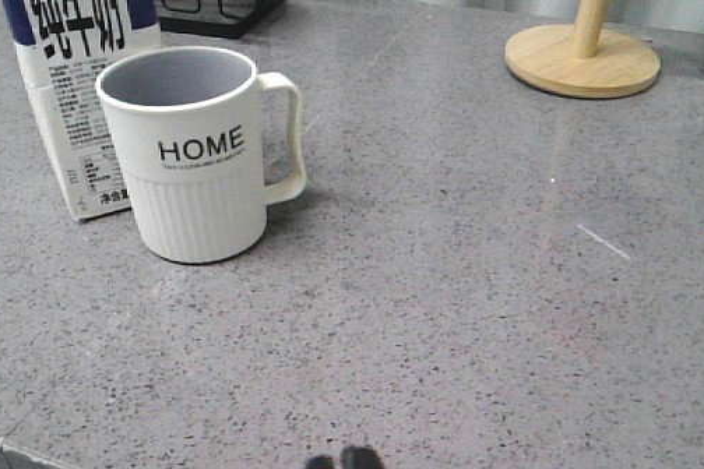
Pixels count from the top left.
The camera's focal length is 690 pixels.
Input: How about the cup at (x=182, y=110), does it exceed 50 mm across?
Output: yep
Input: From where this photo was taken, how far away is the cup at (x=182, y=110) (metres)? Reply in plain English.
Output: Measured from the camera, the cup at (x=182, y=110) is 0.330 m away.
